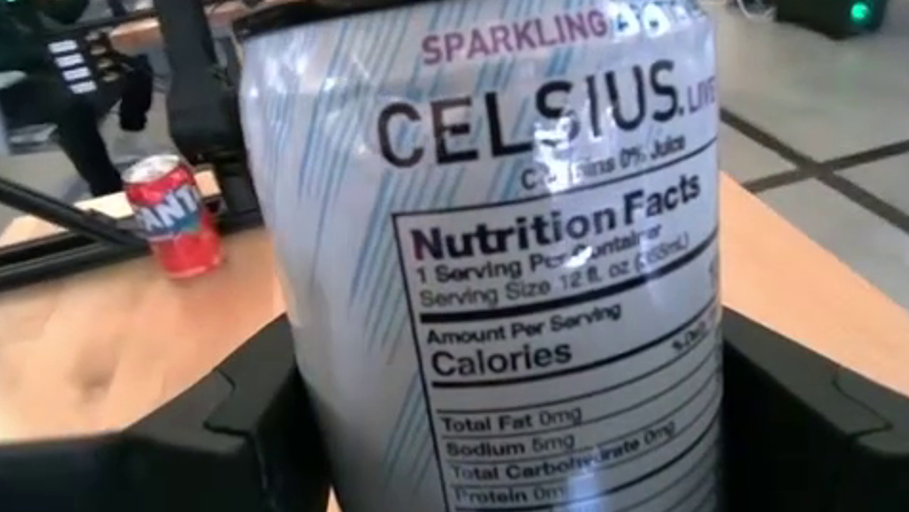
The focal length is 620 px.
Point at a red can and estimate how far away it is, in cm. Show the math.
Location: (159, 178)
Opposite edges: (147, 159), (200, 273)
Apparent span = √((200 - 147)² + (273 - 159)²) = 126 px
Physical span ≈ 12.5 cm
Depth = focal length · physical span / apparent span = 620 · 12.5 / 126 = 61.5 cm
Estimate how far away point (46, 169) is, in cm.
274.0
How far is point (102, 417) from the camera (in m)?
0.508
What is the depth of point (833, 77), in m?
2.656
